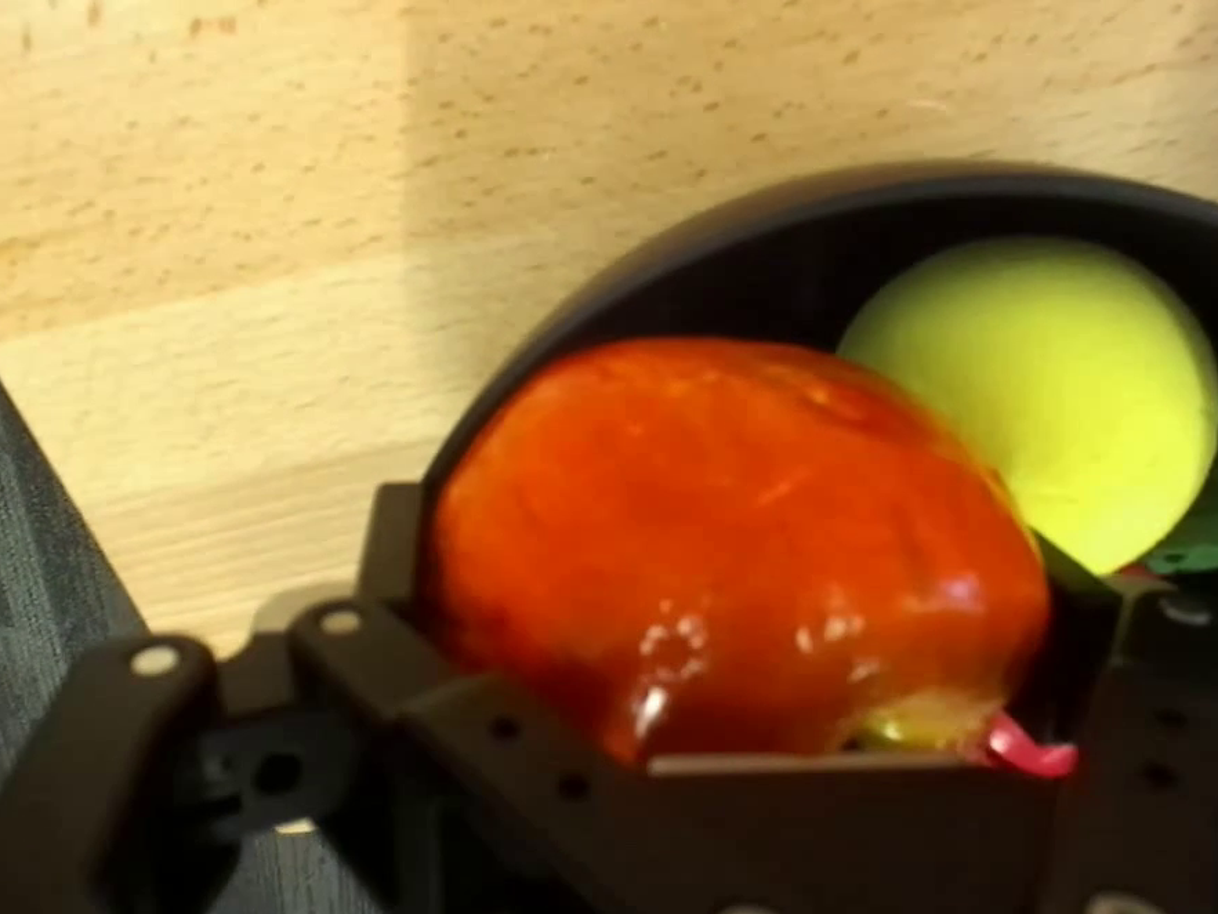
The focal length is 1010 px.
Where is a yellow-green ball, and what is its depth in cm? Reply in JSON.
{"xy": [1037, 373], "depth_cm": 14.4}
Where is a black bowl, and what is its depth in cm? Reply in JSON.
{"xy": [968, 177], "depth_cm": 12.8}
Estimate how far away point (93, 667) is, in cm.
10.8
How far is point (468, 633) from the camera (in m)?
0.126
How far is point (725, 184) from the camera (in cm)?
18.9
